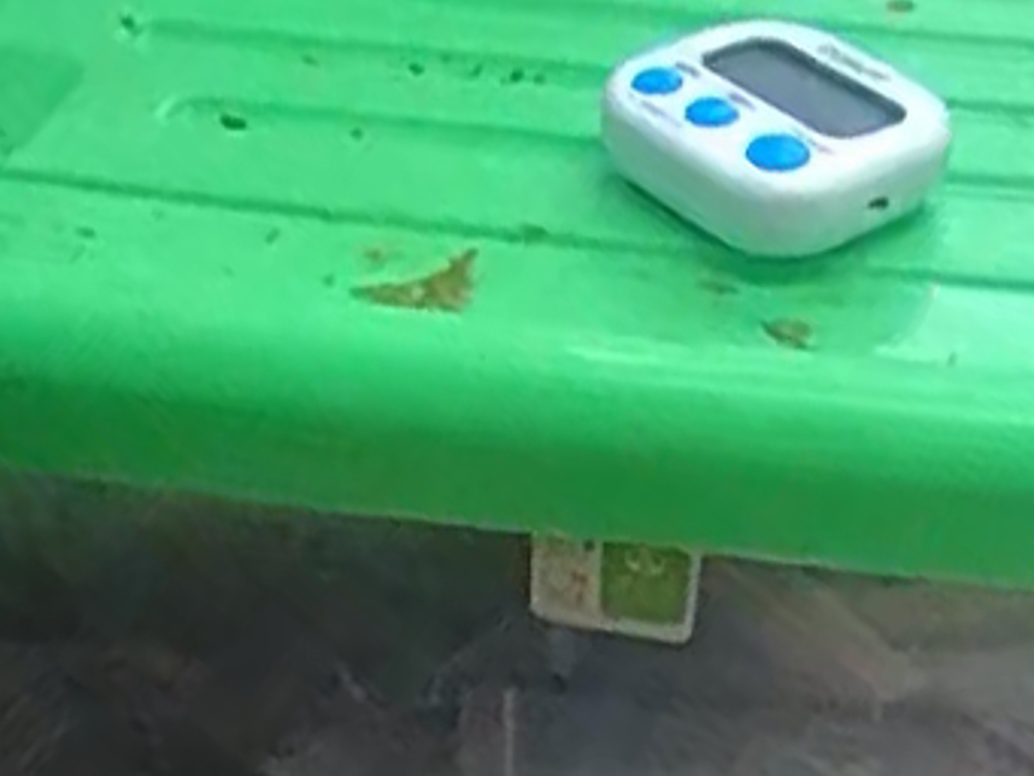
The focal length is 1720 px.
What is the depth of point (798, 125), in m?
0.35
